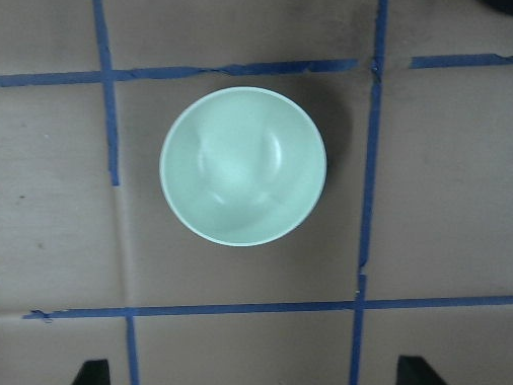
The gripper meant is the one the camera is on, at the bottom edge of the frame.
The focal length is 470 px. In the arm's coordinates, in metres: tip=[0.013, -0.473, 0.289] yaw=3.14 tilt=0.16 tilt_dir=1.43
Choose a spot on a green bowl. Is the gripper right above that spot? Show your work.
Green bowl: pixel (244, 158)
Where the gripper would land: (236, 184)
Offset right in the picture ≈ 0.008 m
Offset up in the picture ≈ 0.024 m
Picture right, in the arm's axes = (cos(yaw), sin(yaw)) = (cos(3.14), sin(3.14)) = (-1.000, 0.002)
Picture up, in the arm's axes = (-sin(yaw), cos(yaw)) = (-0.002, -1.000)
Move = offset right * picture right + offset up * picture up = 0.008 * (-1.000, 0.002) + 0.024 * (-0.002, -1.000) = (-0.008, -0.024) m
Target = tip + move = (0.013, -0.473) + (-0.008, -0.024) = (0.005, -0.497) m
Length of the move = sqrt((-0.008)^2 + (-0.024)^2) = 0.025 m
Lined up (within 0.02 m)? 0.025 >= 0.02, so no
